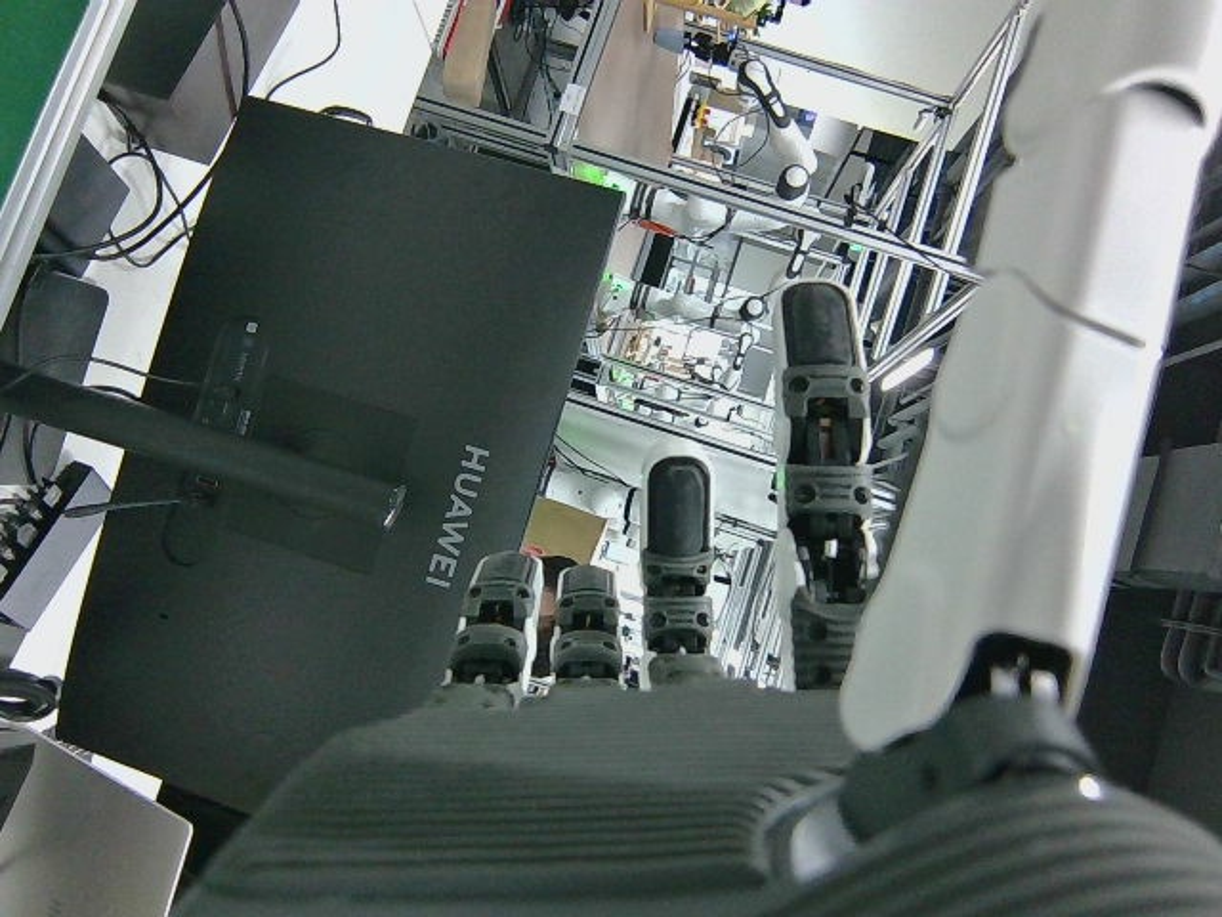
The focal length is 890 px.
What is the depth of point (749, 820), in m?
0.075
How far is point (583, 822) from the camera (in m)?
0.076
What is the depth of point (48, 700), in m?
0.721
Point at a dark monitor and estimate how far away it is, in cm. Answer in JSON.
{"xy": [413, 277], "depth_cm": 66.1}
